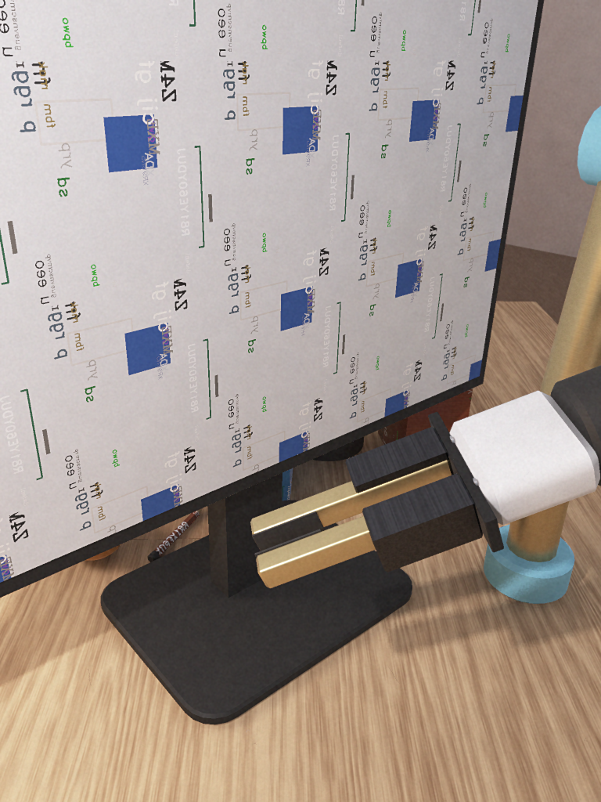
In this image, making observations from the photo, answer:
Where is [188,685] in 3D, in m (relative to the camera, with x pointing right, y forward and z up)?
(-0.079, 0.493, -0.199)

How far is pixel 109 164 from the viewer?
0.363m

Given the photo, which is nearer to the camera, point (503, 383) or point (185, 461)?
point (185, 461)

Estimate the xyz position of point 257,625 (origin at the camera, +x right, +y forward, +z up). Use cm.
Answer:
(-3.4, 54.5, -17.3)

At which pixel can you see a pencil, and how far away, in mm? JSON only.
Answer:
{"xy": [174, 536], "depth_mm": 643}

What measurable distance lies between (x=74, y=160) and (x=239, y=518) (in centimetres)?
29.2

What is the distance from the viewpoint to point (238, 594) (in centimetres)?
57.5

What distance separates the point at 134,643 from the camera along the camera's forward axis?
1.731 feet

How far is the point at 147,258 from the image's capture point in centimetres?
39.8

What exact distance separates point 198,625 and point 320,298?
0.267m

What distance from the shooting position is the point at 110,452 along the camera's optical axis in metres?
0.430

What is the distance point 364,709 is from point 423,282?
0.325 meters

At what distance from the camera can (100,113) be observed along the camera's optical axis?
0.351 meters

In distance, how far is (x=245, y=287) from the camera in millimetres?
451

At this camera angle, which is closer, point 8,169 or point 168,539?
point 8,169

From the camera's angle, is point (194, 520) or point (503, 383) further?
point (503, 383)

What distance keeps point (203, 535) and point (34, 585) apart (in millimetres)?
152

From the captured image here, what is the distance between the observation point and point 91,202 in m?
0.364
